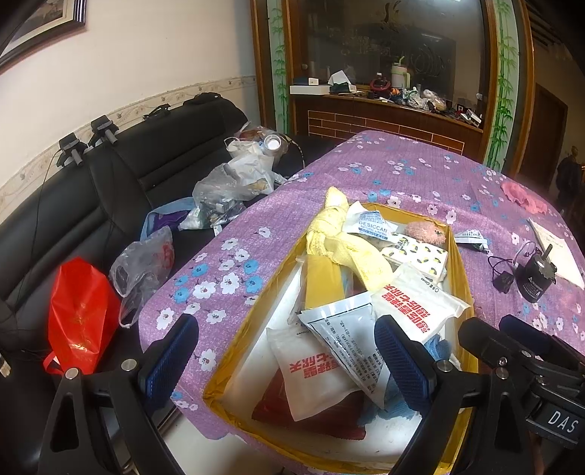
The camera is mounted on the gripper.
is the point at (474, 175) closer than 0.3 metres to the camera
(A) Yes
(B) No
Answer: (B)
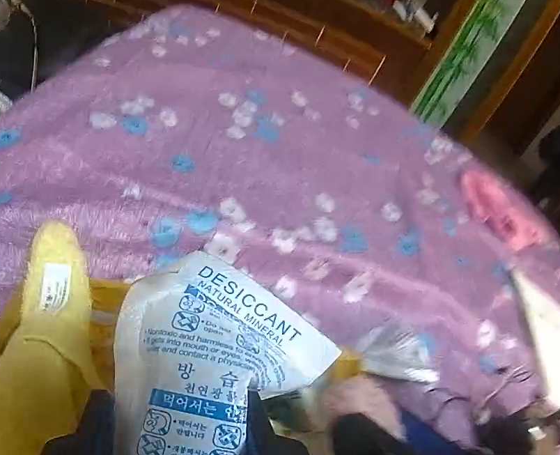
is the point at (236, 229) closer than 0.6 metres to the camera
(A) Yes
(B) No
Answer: (A)
